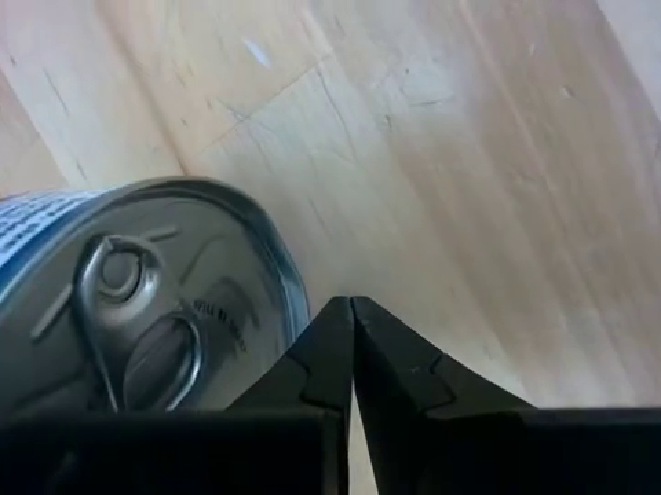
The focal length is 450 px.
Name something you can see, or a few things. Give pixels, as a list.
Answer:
- tin can (87, 316)

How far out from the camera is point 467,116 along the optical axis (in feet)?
0.275

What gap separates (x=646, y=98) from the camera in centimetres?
7.4

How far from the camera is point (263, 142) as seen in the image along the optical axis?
9.8 centimetres

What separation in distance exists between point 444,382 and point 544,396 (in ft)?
0.137

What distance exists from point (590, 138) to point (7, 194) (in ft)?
0.488

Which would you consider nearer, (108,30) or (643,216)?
(643,216)

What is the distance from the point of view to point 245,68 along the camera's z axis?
0.311 feet

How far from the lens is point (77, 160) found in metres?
0.116

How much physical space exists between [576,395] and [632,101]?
57 mm

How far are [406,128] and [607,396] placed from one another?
6.7 cm

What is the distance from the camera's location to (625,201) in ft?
0.260

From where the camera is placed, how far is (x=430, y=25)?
0.081 m

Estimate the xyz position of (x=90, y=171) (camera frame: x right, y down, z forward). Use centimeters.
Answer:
(-6.4, -2.0, 11.6)

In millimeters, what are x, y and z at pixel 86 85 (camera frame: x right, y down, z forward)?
(-61, -40, 109)

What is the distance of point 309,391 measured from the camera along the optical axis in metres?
0.063
